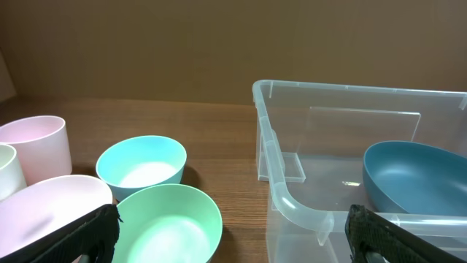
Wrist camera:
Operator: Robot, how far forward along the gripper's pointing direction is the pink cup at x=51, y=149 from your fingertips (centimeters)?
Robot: 19 cm along the approach axis.
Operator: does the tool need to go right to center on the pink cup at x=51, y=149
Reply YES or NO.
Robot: NO
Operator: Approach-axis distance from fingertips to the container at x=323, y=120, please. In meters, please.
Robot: Roughly 0.29 m ahead of the tips.
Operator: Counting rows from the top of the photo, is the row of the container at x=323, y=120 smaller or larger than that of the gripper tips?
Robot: The row number is smaller for the container at x=323, y=120.
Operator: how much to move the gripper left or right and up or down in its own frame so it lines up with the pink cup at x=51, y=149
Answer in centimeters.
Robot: To center the pink cup at x=51, y=149 on the tool axis, the gripper moves 24 cm to the left and 8 cm down.
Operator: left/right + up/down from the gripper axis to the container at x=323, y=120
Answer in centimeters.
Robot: The in-plane displacement from the gripper axis to the container at x=323, y=120 amounts to 15 cm to the right and 9 cm down.
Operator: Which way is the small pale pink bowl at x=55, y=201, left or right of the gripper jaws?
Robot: Left for the small pale pink bowl at x=55, y=201.
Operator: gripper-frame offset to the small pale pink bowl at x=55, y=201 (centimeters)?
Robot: You'd move 22 cm to the left, 13 cm down and 15 cm forward.
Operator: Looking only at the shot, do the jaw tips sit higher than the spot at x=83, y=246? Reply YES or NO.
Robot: YES.
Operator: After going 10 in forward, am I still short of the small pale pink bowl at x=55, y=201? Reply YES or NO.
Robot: NO
